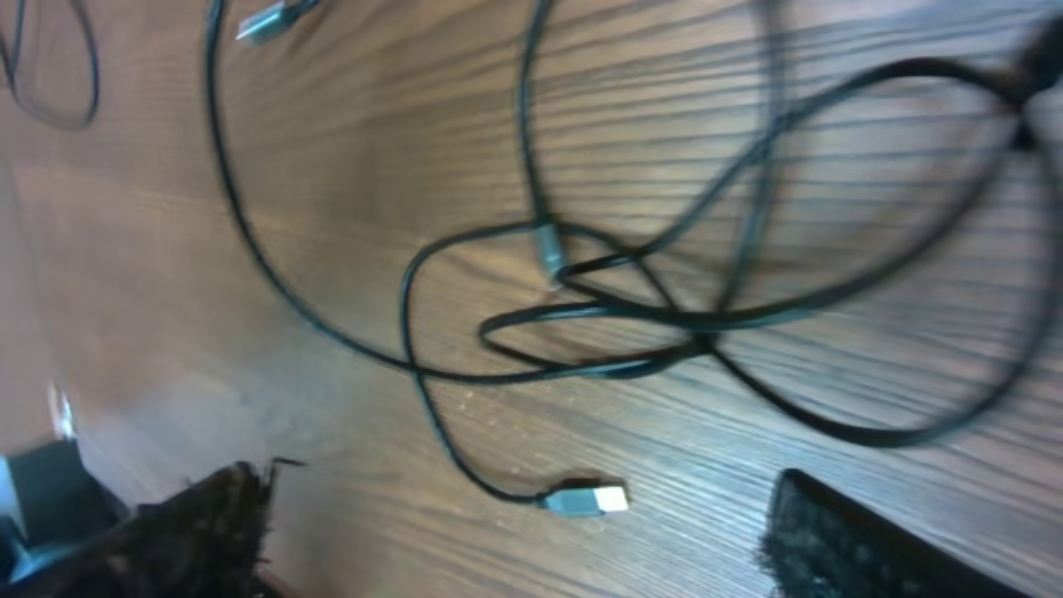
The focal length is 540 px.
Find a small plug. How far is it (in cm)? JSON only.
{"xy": [585, 497], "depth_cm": 26.9}
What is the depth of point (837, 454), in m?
0.20
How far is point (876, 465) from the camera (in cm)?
19.7
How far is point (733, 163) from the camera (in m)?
0.20
